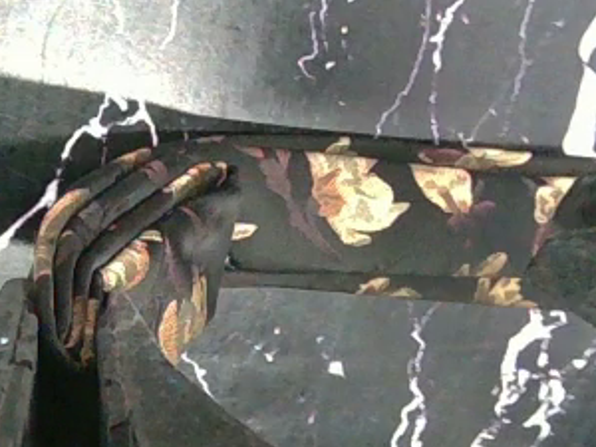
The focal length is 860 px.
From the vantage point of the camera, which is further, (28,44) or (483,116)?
(483,116)

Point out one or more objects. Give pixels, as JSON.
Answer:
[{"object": "dark tie", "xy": [368, 197]}]

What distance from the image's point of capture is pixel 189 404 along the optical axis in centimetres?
9.2

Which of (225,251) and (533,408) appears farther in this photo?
(533,408)

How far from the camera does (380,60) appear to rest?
9.16 inches

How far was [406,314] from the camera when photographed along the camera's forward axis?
0.903 feet

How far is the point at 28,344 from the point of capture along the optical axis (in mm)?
111

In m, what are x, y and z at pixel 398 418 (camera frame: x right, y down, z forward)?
(0.030, 0.062, 0.292)

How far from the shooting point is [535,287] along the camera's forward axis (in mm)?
182

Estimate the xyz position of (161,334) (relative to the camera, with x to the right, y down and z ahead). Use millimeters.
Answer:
(-24, 19, 149)

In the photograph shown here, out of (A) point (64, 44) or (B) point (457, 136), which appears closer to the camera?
(A) point (64, 44)

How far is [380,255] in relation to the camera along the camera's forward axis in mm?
189

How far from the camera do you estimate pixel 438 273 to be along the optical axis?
19.2cm

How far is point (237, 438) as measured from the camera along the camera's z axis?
0.084 metres

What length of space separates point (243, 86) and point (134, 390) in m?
0.130

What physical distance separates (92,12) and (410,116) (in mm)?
97

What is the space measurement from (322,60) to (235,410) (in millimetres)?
104

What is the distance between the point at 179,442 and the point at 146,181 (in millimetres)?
95
